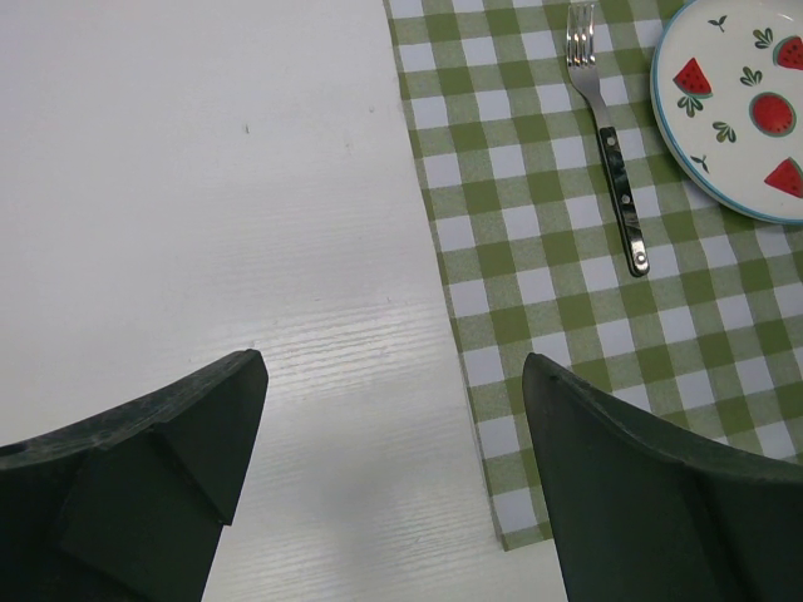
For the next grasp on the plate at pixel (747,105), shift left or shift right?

Right, as far as I can tell.

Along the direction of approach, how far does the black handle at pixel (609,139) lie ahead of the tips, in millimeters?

Close to 249 millimeters.

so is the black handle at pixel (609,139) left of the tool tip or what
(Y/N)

N.

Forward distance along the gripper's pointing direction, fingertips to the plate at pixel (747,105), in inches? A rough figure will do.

Still 12 inches.

